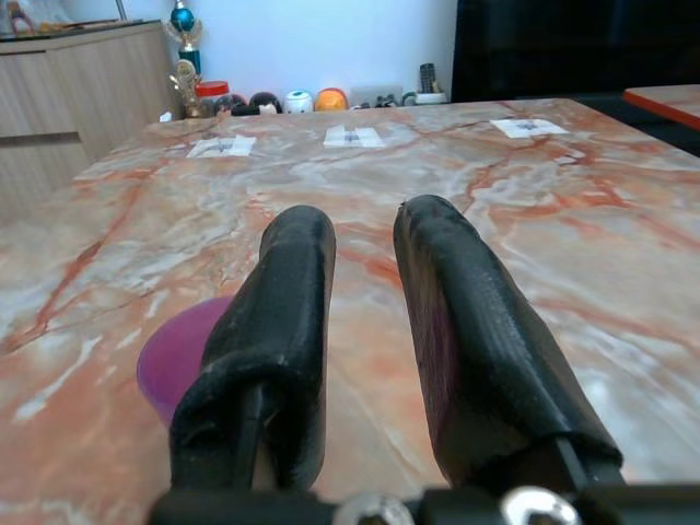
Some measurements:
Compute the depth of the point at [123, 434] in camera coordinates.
26.0 cm.
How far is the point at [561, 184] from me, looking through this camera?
53.6 cm.
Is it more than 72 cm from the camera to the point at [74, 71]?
Yes.
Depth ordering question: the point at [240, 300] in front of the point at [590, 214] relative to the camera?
Yes.
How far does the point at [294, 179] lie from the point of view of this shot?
59.8 cm.
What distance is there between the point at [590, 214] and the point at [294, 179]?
36.0 cm.
